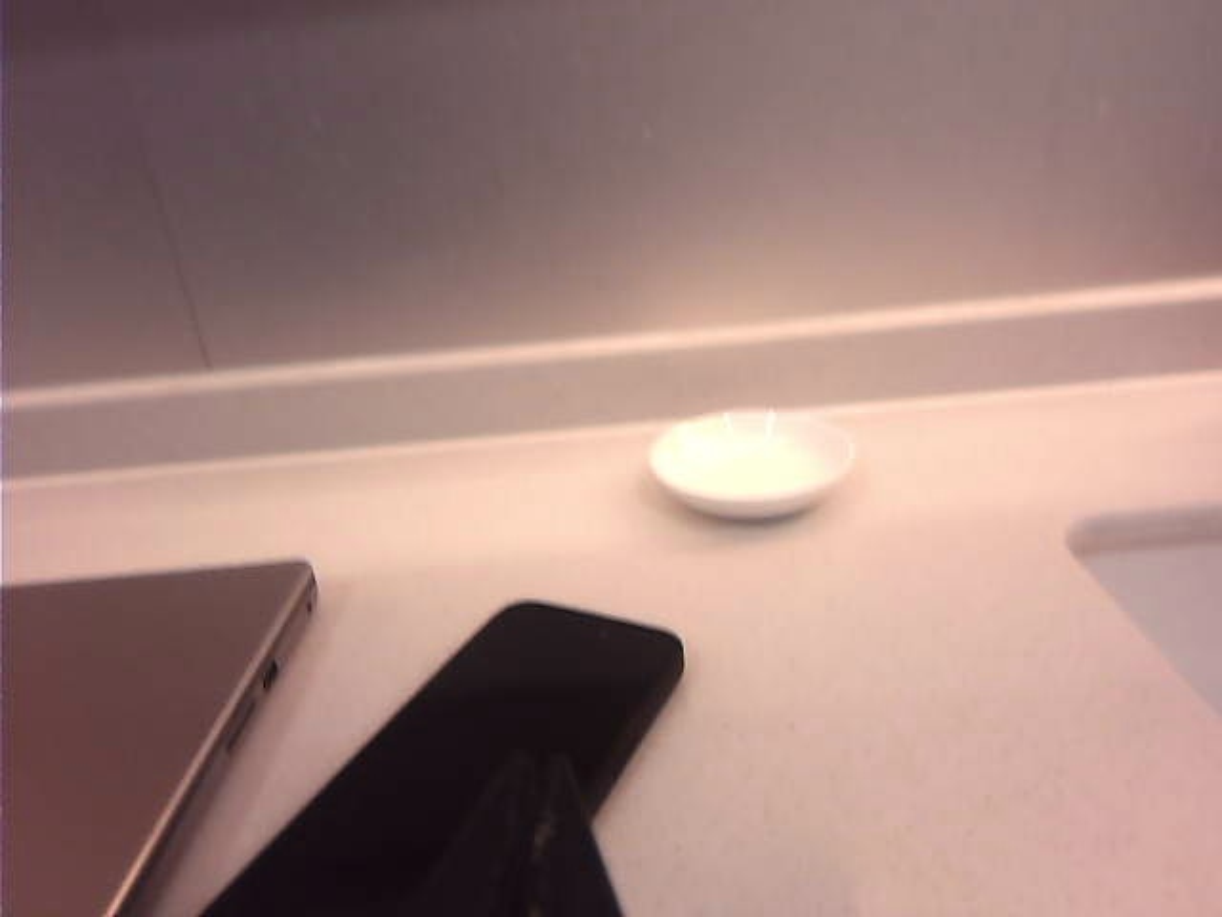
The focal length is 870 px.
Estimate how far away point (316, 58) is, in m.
0.455
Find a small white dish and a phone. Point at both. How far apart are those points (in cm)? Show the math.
Small white dish: pixel (745, 463), depth ≈ 44.9 cm
Phone: pixel (548, 679), depth ≈ 29.9 cm
Offset across the image ≈ 11.5 cm
Depth offset = 44.9 − 29.9 = 15.0 cm
Straight-line distance = √(offset across the image² + depth offset²) = √(11.5² + 15.0²) = 18.9 cm
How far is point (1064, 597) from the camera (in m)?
0.334
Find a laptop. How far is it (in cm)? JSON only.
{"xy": [138, 677], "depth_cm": 30.2}
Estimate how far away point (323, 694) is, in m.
0.317
